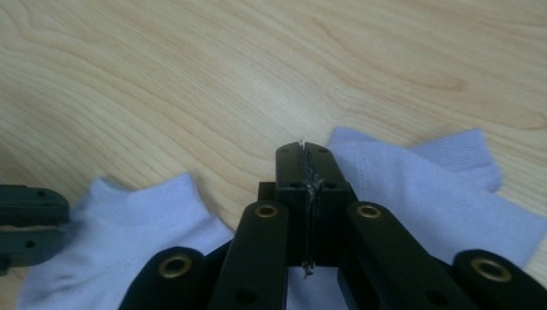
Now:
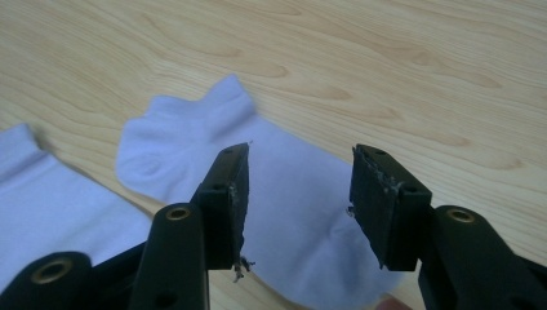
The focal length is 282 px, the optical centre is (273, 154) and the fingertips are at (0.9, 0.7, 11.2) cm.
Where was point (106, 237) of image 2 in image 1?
out of view
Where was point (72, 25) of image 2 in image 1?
[225, 31]
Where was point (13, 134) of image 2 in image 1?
[178, 188]
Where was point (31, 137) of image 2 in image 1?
[196, 193]
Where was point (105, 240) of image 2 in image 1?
out of view
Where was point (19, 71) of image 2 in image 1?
[168, 91]
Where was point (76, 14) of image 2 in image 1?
[228, 17]
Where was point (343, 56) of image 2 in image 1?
out of view
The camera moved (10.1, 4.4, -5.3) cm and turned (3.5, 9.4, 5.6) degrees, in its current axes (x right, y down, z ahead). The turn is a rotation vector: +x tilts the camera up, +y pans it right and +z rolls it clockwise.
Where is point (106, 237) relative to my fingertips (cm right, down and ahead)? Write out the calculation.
Match in image 1: out of view, so can't triangulate
Depth: about 15.9 cm
Right of the camera = (x - centre x) * depth / focal length = (106 - 273) * 15.9 / 282 = -9.4 cm
Down from the camera = (y - centre y) * depth / focal length = (237 - 154) * 15.9 / 282 = 4.7 cm
Offset = (right, down, depth) - fingertips = (-9.4, 4.7, 15.9) - (0.9, 0.7, 11.2) = (-10.3, 4.0, 4.7) cm
Would the fingertips close on that exact spot? no
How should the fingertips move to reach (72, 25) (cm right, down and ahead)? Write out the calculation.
Match in image 1: (225, 31)
Lens distortion: small
Without the rotation = (225, 31) rotated by (-3.5, -9.4, -5.6) degrees = (166, 54)
Parallax in x = 166 - 72 = 94 px
Pixels from centre = 166 - 273 = -107 px
Depth = (focal length * move right - pixels from centre * move ahead) / parallax = (282 * 10.1 - (-107) * (-5.3)) / 94 = (2848.2 - 567.1) / 94 = 2281.1 / 94 = 24.3 cm
Right of the camera: about -17.5 cm
Down from the camera: about -11.3 cm
Offset = (right, down, depth) - fingertips = (-17.5, -11.3, 24.3) - (0.9, 0.7, 11.2) = (-18.4, -12.0, 13.1) cm
Would the fingertips close on that exact spot? no
